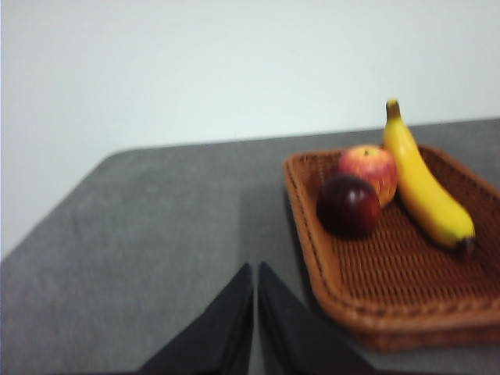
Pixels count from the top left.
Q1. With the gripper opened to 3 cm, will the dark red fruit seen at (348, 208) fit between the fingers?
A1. No.

